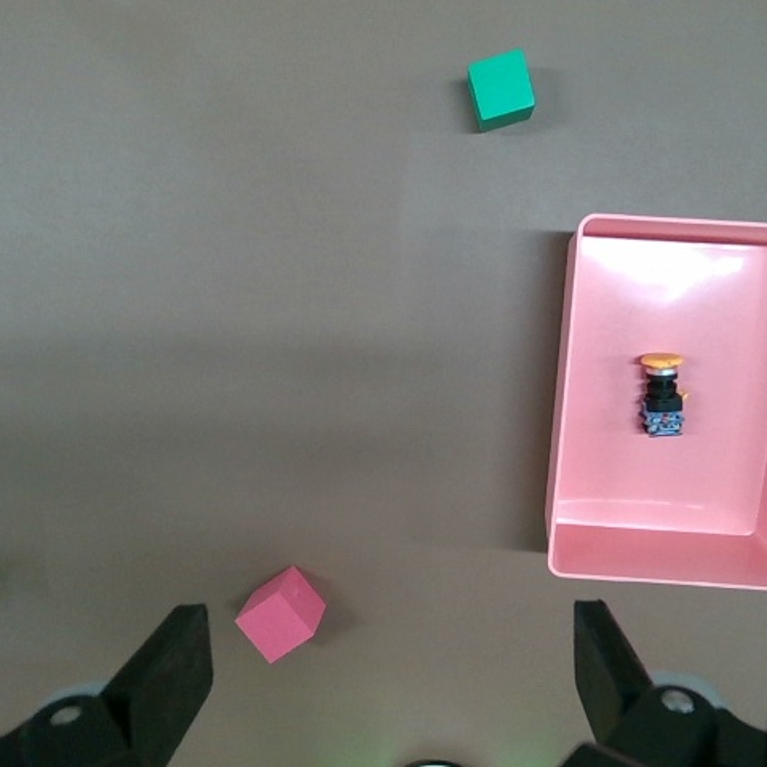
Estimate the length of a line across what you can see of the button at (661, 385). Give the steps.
Real size ≈ 8.0 cm
Opposite edges: (661, 353), (663, 434)
Size in the image = √((663 - 661)² + (434 - 353)²) = 81 px
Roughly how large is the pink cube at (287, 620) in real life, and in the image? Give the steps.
Real size ≈ 7.5 cm
Opposite edges: (260, 586), (303, 641)
Size in the image = √((303 - 260)² + (641 - 586)²) = 70 px
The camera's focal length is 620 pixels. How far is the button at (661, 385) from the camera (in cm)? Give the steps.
Depth = focal length × real size / size in the image = 620 × 8.0 / 81 = 61.2 cm
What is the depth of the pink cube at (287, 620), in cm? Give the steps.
Depth = focal length × real size / size in the image = 620 × 7.5 / 70 = 66.4 cm
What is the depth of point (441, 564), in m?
0.672
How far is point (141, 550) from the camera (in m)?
0.688
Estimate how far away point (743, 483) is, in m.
0.635
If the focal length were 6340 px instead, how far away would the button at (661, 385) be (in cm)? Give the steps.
Depth = focal length × real size / size in the image = 6340 × 8.0 / 81 = 626.2 cm
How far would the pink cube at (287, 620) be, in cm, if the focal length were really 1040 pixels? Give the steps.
Depth = focal length × real size / size in the image = 1040 × 7.5 / 70 = 111.4 cm
